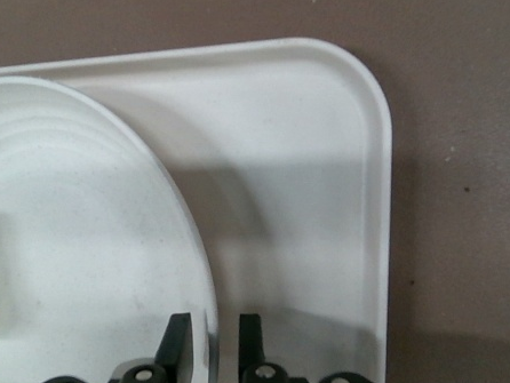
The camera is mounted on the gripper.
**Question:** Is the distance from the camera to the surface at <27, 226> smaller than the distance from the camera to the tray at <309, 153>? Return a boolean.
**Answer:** False

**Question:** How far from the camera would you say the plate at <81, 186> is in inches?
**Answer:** 7.8 inches.

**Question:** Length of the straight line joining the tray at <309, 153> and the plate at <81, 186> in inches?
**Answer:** 4.1 inches.

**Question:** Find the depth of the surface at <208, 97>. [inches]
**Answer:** 7.0 inches.

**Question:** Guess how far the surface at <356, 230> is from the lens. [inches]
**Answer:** 6.2 inches.

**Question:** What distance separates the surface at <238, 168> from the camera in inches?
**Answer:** 6.8 inches.

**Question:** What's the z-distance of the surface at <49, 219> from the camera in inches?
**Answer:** 8.0 inches.

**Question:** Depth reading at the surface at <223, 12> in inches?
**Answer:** 7.1 inches.

